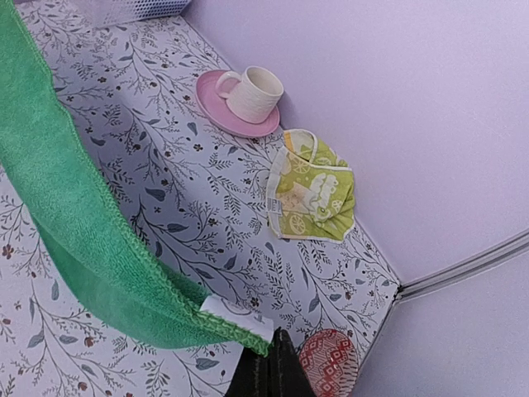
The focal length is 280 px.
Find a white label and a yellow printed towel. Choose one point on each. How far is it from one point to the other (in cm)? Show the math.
White label: at (274, 206), depth ≈ 50.1 cm
Yellow printed towel: at (316, 189), depth ≈ 57.8 cm
Difference in the image plane ≈ 9.5 cm
Depth difference = 57.8 − 50.1 = 7.7 cm
Distance = √(difference in the image plane² + depth difference²) = √(9.5² + 7.7²) = 12.2 cm
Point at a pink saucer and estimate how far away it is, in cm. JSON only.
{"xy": [213, 107], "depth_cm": 55.0}
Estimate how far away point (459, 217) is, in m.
0.482
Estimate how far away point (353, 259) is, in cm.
55.4
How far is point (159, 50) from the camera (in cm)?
56.0
